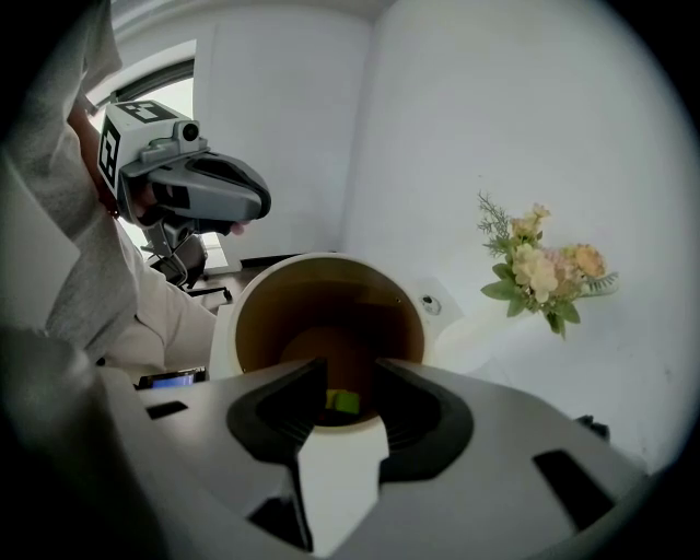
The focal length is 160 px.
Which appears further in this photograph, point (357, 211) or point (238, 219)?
point (357, 211)

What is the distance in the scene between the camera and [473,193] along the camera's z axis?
327mm

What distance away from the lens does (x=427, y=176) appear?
1.509ft

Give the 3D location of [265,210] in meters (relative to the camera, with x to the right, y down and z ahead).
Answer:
(-0.065, -0.051, 0.112)

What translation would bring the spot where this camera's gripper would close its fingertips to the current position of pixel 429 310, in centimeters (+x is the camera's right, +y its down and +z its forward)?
(21.2, 3.2, 29.3)

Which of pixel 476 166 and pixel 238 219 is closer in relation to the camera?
pixel 238 219

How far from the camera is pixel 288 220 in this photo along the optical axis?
4.084 ft

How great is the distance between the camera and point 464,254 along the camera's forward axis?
0.39 metres

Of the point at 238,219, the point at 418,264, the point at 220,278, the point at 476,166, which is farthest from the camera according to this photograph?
the point at 220,278

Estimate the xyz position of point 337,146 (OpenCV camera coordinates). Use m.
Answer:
(-0.087, -0.878, 0.929)

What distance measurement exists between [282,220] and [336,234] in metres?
0.47

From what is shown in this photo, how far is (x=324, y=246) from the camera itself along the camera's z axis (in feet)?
4.90

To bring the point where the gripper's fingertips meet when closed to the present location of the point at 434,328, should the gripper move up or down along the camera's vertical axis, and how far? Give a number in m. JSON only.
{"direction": "down", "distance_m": 0.070}

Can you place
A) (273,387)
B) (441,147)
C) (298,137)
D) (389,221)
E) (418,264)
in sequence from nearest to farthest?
1. (273,387)
2. (441,147)
3. (418,264)
4. (389,221)
5. (298,137)

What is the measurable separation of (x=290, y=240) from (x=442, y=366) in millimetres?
1396

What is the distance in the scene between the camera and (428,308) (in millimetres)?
401

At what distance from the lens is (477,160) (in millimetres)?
290

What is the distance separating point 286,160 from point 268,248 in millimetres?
766

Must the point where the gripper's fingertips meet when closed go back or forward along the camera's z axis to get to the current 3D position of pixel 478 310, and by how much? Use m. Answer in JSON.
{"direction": "forward", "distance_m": 0.249}

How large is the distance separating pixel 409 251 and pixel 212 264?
1.87 meters

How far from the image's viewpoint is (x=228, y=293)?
131.1 centimetres

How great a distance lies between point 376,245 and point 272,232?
921 mm

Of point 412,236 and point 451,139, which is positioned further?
point 412,236

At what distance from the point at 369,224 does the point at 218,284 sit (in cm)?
156.0

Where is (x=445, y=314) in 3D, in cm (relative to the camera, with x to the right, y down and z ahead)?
(25.1, 9.8, 39.3)

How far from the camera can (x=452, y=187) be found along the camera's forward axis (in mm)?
383

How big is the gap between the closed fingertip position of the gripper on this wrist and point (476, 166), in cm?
49.0
